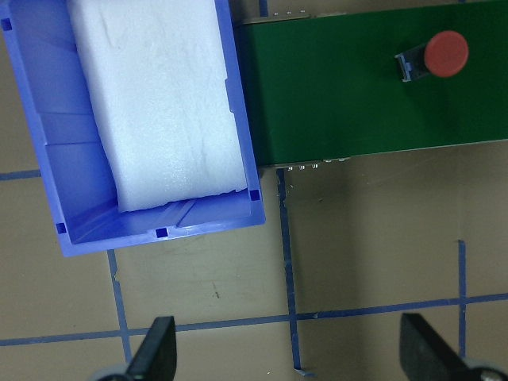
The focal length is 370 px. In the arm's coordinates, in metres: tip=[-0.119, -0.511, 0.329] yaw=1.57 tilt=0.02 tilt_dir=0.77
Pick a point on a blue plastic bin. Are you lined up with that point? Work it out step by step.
Blue plastic bin: at (90, 225)
Spot straight below the gripper: (264, 204)
Error right in the picture ≈ -0.187 m
Error up in the picture ≈ -0.003 m
Picture right, in the arm's axes = (cos(yaw), sin(yaw)) = (cos(1.57), sin(1.57)) = (0.001, 1.000)
Picture up, in the arm's axes = (-sin(yaw), cos(yaw)) = (-1.000, 0.001)
Move = error right × picture right + error up × picture up = -0.187 × (0.001, 1.000) + (-0.003) × (-1.000, 0.001) = (0.003, -0.187) m
Goal = tip + move = (-0.119, -0.511) + (0.003, -0.187) = (-0.116, -0.698) m
Distance to move = √(0.003² + (-0.187)²) = 0.187 m
Lined up (within 0.02 m)? 0.187 ≥ 0.02, so no
